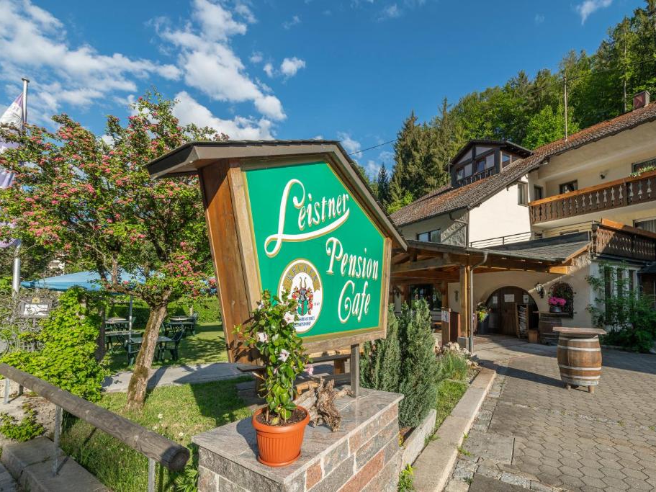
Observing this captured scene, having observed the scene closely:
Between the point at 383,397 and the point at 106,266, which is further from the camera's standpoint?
the point at 106,266

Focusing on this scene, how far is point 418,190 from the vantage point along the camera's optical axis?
117ft

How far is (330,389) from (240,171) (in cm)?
164

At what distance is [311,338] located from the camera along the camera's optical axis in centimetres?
266

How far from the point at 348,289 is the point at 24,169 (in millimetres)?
6406

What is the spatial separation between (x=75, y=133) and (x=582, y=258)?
15341 millimetres

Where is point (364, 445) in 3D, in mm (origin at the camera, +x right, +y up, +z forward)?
(265, -1433, 2476)

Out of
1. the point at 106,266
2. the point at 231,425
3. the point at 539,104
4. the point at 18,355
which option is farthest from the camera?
the point at 539,104

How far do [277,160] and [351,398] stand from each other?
2.11m

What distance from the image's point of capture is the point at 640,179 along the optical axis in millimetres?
14684

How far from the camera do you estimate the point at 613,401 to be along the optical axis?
5.98m

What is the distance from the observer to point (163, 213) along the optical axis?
6.39m

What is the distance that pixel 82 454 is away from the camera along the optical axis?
382 centimetres

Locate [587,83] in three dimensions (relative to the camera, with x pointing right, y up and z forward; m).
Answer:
(22.53, 14.14, 29.68)

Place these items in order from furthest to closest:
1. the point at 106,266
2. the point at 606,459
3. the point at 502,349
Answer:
the point at 502,349 > the point at 106,266 > the point at 606,459

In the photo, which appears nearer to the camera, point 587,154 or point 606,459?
point 606,459

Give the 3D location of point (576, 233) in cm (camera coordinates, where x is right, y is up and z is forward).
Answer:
(965, 51, 1328)

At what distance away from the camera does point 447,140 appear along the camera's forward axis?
3678 centimetres

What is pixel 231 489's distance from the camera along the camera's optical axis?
75.8 inches

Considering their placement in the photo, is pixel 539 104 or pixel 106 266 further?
pixel 539 104

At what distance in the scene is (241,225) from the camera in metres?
2.22

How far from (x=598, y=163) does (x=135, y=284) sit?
20.8 m

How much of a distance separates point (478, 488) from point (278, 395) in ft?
9.27
